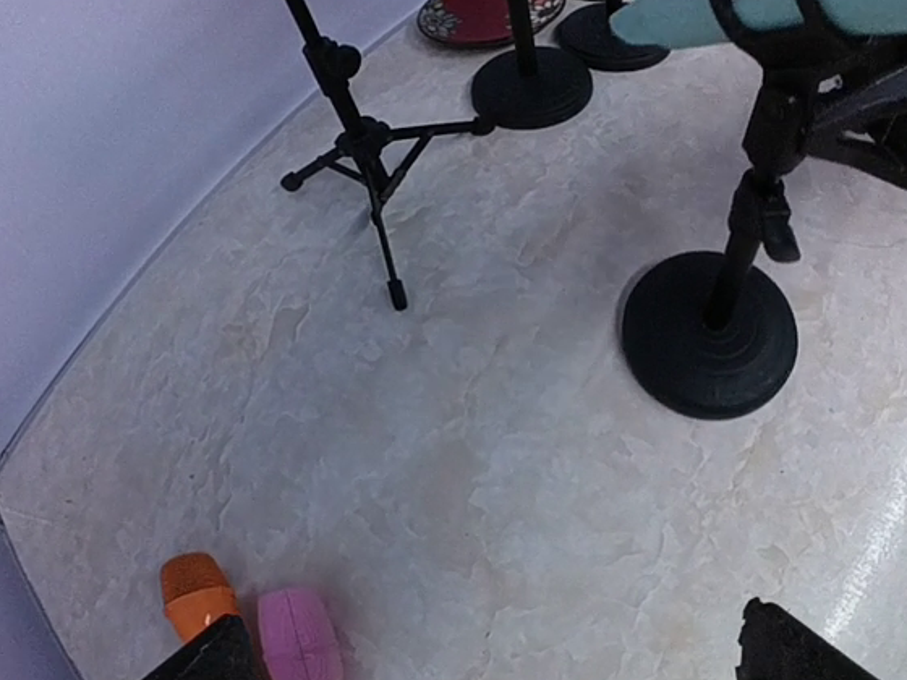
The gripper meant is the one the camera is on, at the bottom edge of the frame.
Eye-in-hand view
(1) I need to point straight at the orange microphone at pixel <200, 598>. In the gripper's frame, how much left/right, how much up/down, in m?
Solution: Go 0.174m to the left and 0.166m down.
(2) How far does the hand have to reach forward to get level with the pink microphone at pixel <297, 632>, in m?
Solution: 0.123m along the approach axis.
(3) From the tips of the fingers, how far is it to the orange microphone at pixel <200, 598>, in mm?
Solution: About 278mm.
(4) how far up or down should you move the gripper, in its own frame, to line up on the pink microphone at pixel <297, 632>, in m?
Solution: It's 0.166m down in the gripper's frame.
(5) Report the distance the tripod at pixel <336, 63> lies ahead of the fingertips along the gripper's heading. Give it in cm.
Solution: Approx. 29.3cm.
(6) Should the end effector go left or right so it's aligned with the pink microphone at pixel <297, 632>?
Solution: left
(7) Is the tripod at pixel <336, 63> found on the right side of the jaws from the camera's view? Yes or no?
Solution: No.
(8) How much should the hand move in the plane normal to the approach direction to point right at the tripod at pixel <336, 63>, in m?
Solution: You'd move 0.094m to the left and 0.117m up.
